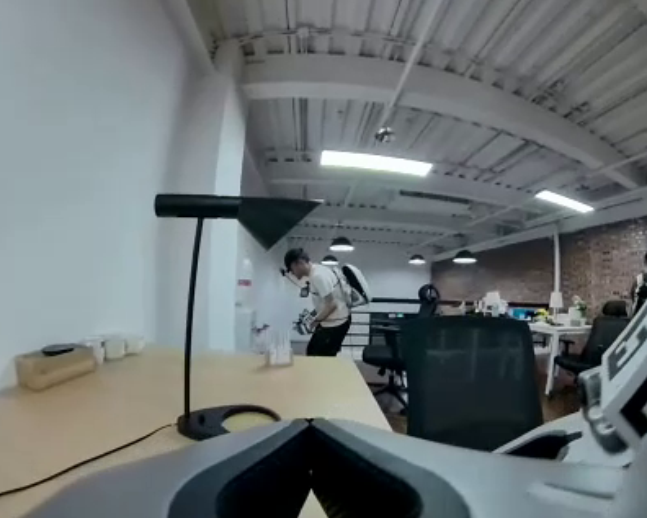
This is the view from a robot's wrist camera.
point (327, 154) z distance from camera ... 2.400 meters
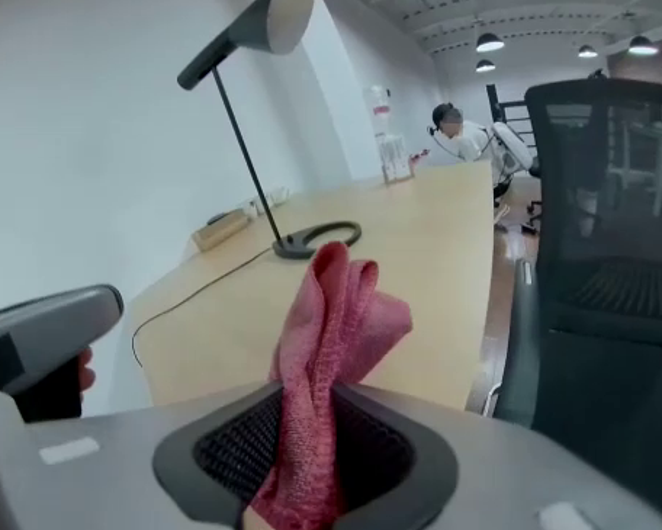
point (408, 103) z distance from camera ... 2.719 meters
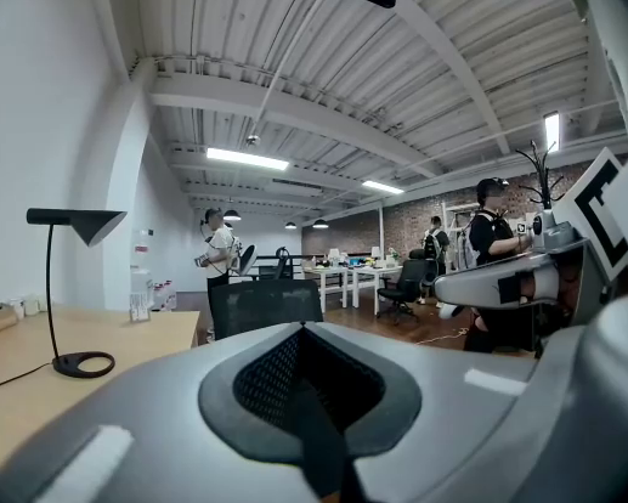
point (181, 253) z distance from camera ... 3.960 meters
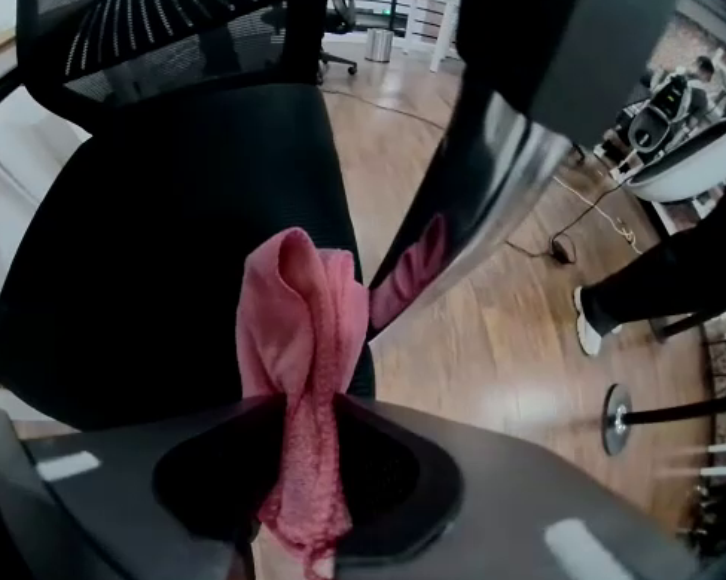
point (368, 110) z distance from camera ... 1.064 meters
